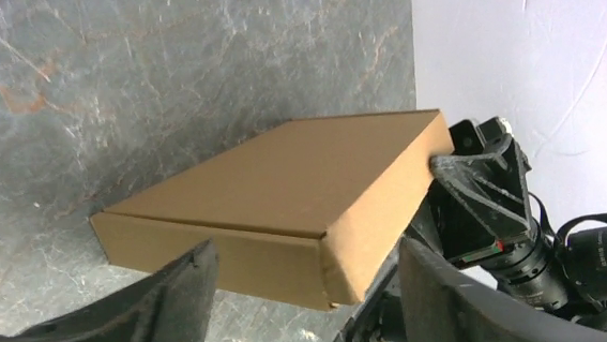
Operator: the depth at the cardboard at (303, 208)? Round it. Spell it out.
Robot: seventeen centimetres
